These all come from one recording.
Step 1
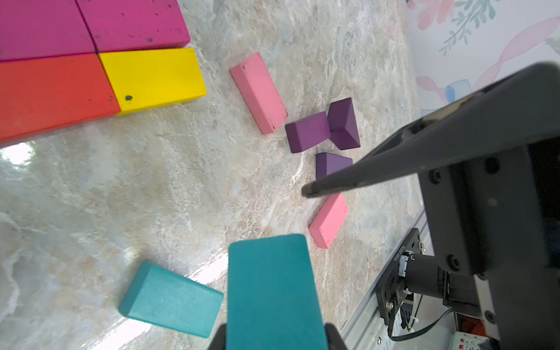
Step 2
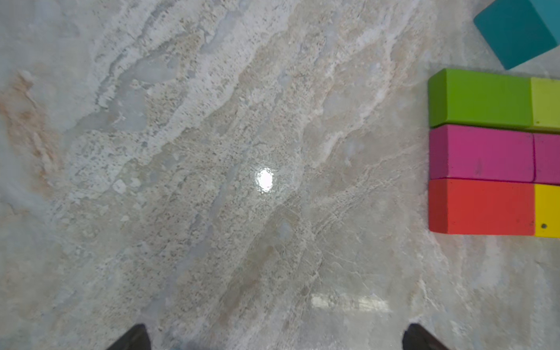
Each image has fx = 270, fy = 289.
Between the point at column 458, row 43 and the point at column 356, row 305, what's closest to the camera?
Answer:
That would be the point at column 356, row 305.
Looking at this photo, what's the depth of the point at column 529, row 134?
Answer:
The camera is 163 mm from the point at column 529, row 134.
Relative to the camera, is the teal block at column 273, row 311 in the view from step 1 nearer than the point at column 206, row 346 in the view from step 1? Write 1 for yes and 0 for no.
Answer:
1
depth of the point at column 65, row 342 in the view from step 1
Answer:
Its depth is about 136 mm.
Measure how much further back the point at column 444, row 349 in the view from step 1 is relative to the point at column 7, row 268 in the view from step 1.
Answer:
About 531 mm.
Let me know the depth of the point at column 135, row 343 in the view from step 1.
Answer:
It's 160 mm away.
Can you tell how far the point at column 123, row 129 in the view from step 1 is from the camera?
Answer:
Depth: 163 mm.
